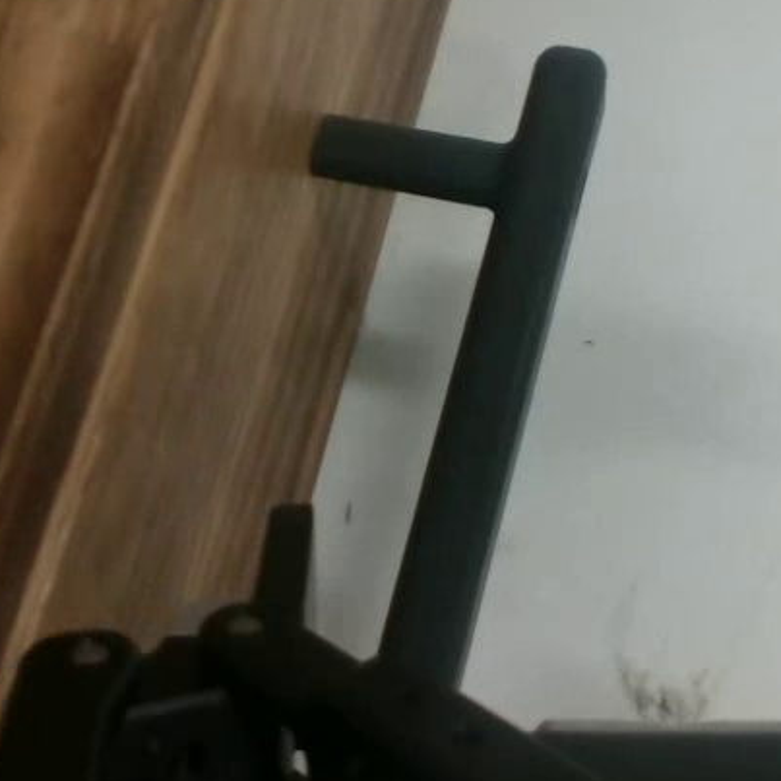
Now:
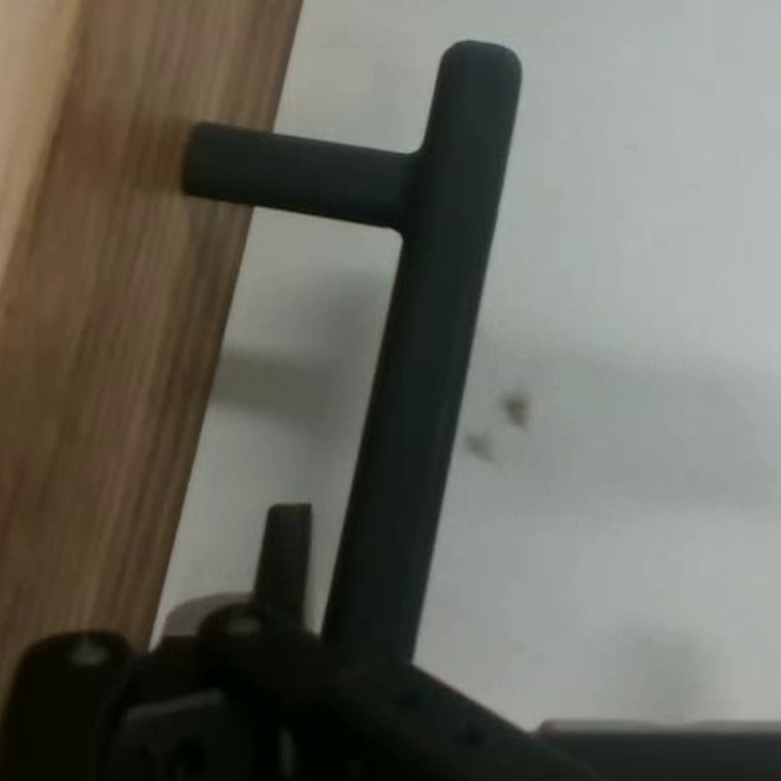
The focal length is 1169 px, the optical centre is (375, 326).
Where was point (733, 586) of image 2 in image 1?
out of view
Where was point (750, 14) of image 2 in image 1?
out of view
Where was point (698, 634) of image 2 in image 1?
out of view
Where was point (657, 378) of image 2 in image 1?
out of view
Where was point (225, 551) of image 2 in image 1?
[647, 565]
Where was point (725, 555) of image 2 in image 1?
out of view
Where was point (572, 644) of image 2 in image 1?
out of view
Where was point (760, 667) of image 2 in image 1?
out of view
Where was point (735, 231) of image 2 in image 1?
out of view
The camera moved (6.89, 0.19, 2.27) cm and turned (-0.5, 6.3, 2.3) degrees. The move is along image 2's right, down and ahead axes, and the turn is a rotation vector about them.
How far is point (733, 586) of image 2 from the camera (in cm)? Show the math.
Same point in image 1: out of view, so can't triangulate
Depth by eye ≈ 25.0 cm
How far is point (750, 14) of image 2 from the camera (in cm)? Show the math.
Same point in image 1: out of view, so can't triangulate
Depth by eye ≈ 28.1 cm
